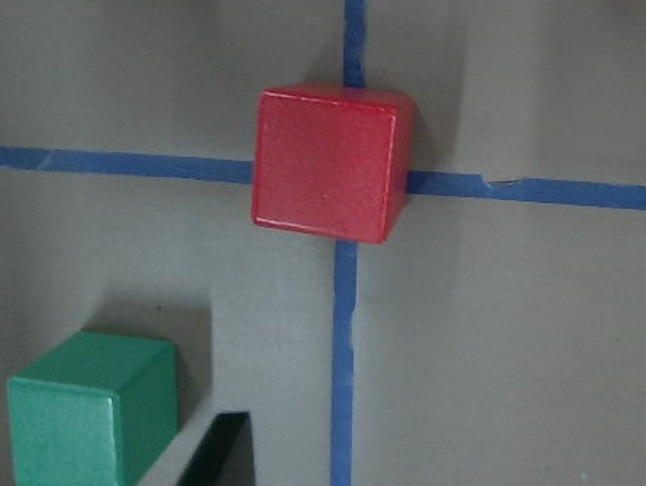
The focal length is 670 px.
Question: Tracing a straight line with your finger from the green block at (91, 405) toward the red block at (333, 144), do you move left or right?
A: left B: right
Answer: B

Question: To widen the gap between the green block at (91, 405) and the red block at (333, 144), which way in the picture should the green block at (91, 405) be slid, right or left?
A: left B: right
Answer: A

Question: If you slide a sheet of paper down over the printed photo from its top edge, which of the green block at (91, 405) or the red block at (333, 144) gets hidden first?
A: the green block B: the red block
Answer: B

